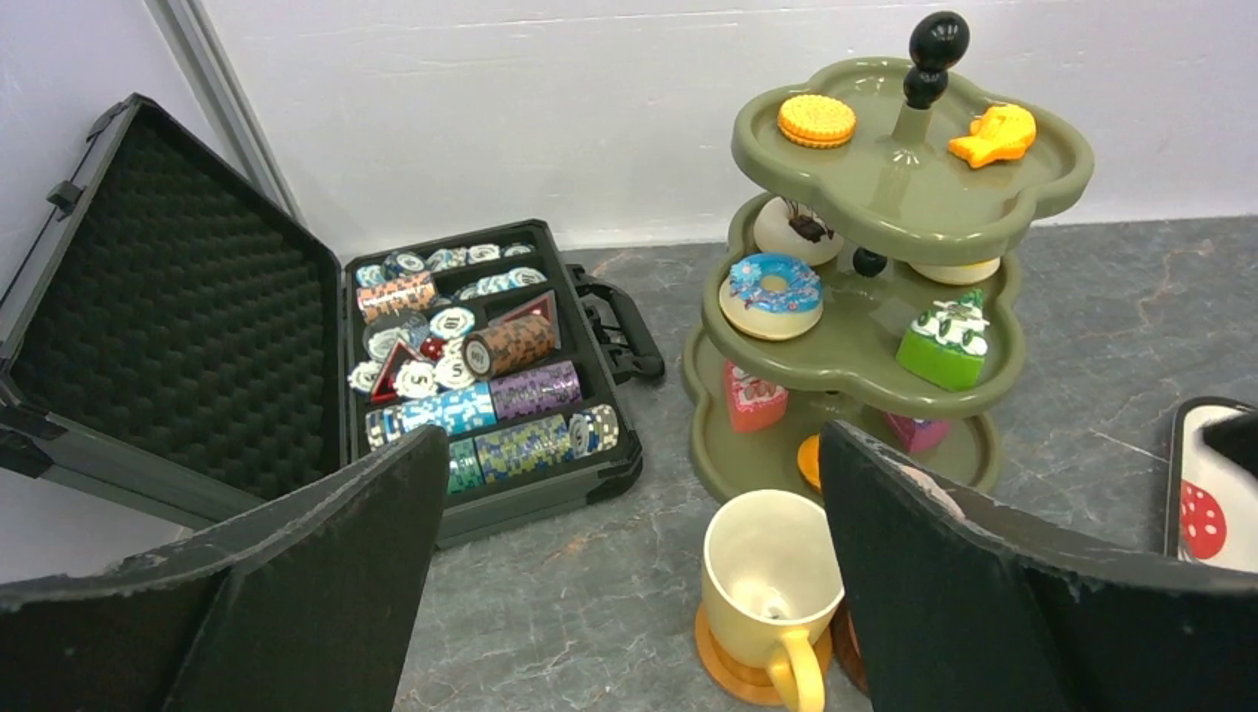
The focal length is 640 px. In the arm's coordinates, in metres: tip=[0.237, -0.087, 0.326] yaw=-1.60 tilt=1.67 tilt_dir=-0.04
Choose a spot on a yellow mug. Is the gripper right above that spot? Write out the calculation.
Yellow mug: pixel (770, 567)
Spot straight below the gripper: below the image
Gap right in the image ≈ 0.081 m
Gap up in the image ≈ 0.103 m
Image right, in the arm's axes = (cos(yaw), sin(yaw)) = (cos(-1.60), sin(-1.60)) = (-0.029, -1.000)
Image up, in the arm's axes = (-sin(yaw), cos(yaw)) = (1.000, -0.029)
Move = gap right × image right + gap up × image up = 0.081 × (-0.029, -1.000) + 0.103 × (1.000, -0.029) = (0.101, -0.084) m
Goal = tip + move = (0.237, -0.087) + (0.101, -0.084) = (0.338, -0.171) m
Distance to move = √(0.101² + (-0.084)²) = 0.131 m
Lined up (within 0.02 m)? 0.131 ≥ 0.02, so no
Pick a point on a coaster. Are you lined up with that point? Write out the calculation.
Coaster: pixel (745, 681)
Spot straight below the gripper: below the image
Gap right in the image ≈ 0.061 m
Gap up in the image ≈ 0.048 m
Image right, in the arm's axes = (cos(yaw), sin(yaw)) = (cos(-1.60), sin(-1.60)) = (-0.029, -1.000)
Image up, in the arm's axes = (-sin(yaw), cos(yaw)) = (1.000, -0.029)
Move = gap right × image right + gap up × image up = 0.061 × (-0.029, -1.000) + 0.048 × (1.000, -0.029) = (0.046, -0.062) m
Goal = tip + move = (0.237, -0.087) + (0.046, -0.062) = (0.283, -0.149) m
Distance to move = √(0.046² + (-0.062)²) = 0.077 m
Lined up (within 0.02 m)? 0.077 ≥ 0.02, so no
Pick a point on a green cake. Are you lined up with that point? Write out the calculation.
Green cake: pixel (941, 355)
Spot straight below the gripper: below the image
Gap right in the image ≈ 0.185 m
Gap up in the image ≈ 0.184 m
Image right, in the arm's axes = (cos(yaw), sin(yaw)) = (cos(-1.60), sin(-1.60)) = (-0.029, -1.000)
Image up, in the arm's axes = (-sin(yaw), cos(yaw)) = (1.000, -0.029)
Move = gap right × image right + gap up × image up = 0.185 × (-0.029, -1.000) + 0.184 × (1.000, -0.029) = (0.179, -0.190) m
Goal = tip + move = (0.237, -0.087) + (0.179, -0.190) = (0.416, -0.277) m
Distance to move = √(0.179² + (-0.190)²) = 0.261 m
Lined up (within 0.02 m)? 0.261 ≥ 0.02, so no
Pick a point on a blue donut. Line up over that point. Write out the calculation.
Blue donut: pixel (761, 266)
Spot straight below the gripper: below the image
Gap right in the image ≈ 0.085 m
Gap up in the image ≈ 0.264 m
Image right, in the arm's axes = (cos(yaw), sin(yaw)) = (cos(-1.60), sin(-1.60)) = (-0.029, -1.000)
Image up, in the arm's axes = (-sin(yaw), cos(yaw)) = (1.000, -0.029)
Move = gap right × image right + gap up × image up = 0.085 × (-0.029, -1.000) + 0.264 × (1.000, -0.029) = (0.262, -0.093) m
Goal = tip + move = (0.237, -0.087) + (0.262, -0.093) = (0.499, -0.180) m
Distance to move = √(0.262² + (-0.093)²) = 0.278 m
Lined up to begin with (within 0.02 m)? 0.278 ≥ 0.02, so no
